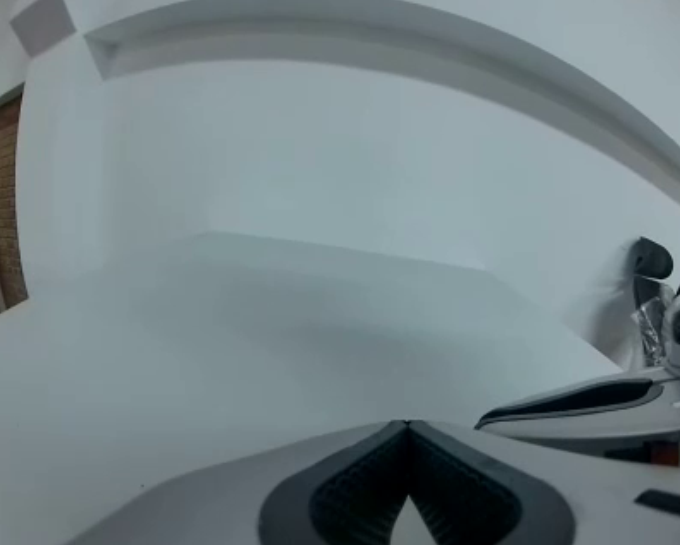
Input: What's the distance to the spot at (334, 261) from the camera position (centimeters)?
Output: 69.7 cm
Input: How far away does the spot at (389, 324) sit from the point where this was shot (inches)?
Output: 15.4 in
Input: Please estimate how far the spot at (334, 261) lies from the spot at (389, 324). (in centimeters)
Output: 33.8 cm
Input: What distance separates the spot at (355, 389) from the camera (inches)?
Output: 9.9 in
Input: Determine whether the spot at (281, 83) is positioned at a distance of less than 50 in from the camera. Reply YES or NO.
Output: YES
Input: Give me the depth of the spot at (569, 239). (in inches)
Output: 29.4 in
